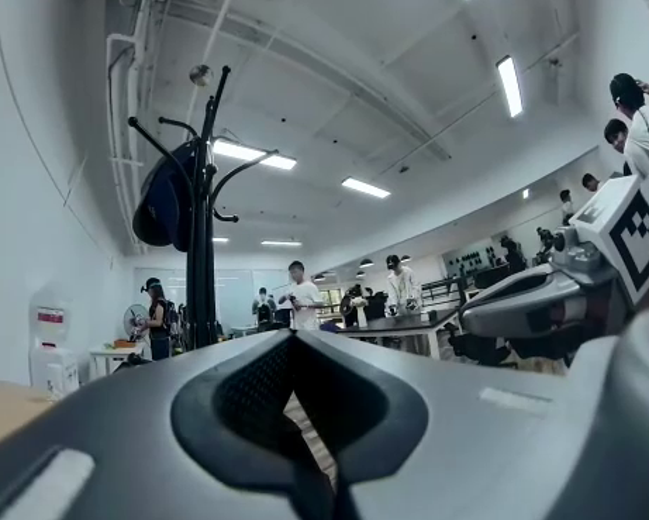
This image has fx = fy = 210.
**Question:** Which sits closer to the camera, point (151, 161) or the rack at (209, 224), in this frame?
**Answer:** The rack at (209, 224)

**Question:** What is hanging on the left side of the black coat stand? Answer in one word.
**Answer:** Hat

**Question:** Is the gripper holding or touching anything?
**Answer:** No, the gripper does not appear to be holding anything.

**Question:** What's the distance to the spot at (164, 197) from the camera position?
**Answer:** 34 cm

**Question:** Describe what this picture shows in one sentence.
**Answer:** A wide-angle view over a grey gripper shows a large white room with a black coat stand, ceiling lights, tables and several people standing around.

